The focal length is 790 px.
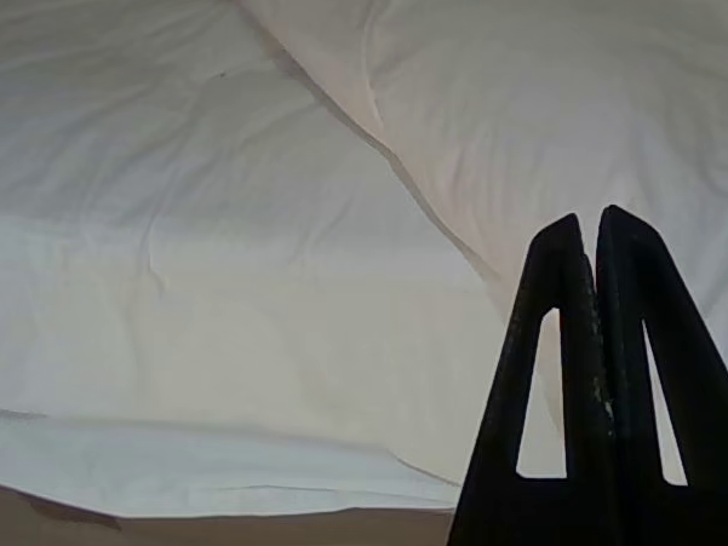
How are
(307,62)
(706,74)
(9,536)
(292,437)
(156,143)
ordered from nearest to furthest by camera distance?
(706,74)
(307,62)
(156,143)
(292,437)
(9,536)

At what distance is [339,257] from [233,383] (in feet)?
0.503

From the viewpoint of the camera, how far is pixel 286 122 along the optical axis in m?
0.556

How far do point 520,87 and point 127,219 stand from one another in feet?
0.887

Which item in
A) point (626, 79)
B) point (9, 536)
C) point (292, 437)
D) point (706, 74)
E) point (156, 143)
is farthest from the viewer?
point (9, 536)

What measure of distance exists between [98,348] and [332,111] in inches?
9.50

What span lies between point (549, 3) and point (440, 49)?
0.267 ft

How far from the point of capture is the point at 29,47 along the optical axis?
692mm

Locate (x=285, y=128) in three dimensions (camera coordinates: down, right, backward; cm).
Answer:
(-9.7, -5.0, -55.3)

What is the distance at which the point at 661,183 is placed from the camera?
37.8 cm

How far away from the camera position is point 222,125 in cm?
57.2

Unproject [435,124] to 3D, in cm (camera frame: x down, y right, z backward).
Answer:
(-8.2, 4.0, -43.9)

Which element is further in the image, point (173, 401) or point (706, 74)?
point (173, 401)

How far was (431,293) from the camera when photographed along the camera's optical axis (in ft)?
1.583

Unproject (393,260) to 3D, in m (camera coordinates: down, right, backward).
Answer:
(-0.008, 0.019, -0.487)

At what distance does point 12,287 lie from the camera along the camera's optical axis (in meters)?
0.603

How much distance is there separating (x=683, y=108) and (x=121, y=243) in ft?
1.178

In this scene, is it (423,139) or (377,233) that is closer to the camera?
(423,139)

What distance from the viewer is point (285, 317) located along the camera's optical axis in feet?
1.765

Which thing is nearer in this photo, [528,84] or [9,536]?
[528,84]

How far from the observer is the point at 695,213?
372mm

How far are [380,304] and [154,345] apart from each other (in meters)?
0.184

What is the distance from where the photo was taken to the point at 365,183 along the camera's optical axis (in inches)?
20.04
